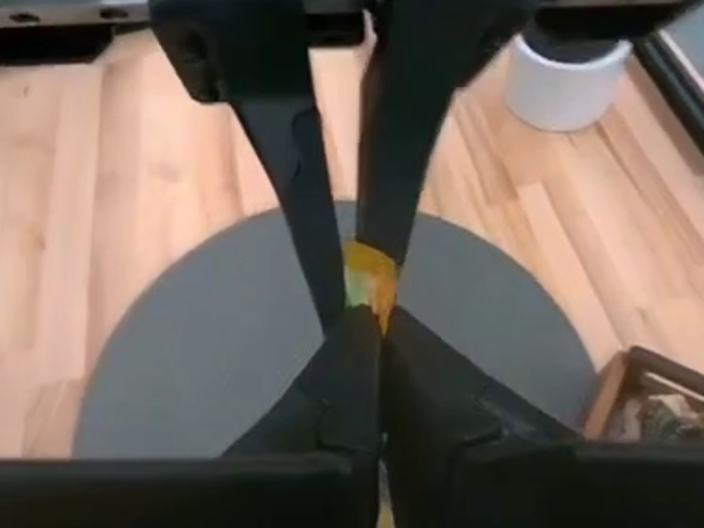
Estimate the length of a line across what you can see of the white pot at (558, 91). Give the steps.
True size ≈ 8.5 cm
Edge pixels: (506, 83), (614, 87)
Apparent size = sqrt((614 - 506)^2 + (87 - 83)^2) = 108 px
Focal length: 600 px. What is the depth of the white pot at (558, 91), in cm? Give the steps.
Depth = focal length * true size / apparent size = 600 * 8.5 / 108 = 47.2 cm
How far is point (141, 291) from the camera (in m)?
0.502
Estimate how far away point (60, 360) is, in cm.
47.8
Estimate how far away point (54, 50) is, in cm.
15.8
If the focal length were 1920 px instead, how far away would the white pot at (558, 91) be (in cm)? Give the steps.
Depth = focal length * true size / apparent size = 1920 * 8.5 / 108 = 151.1 cm
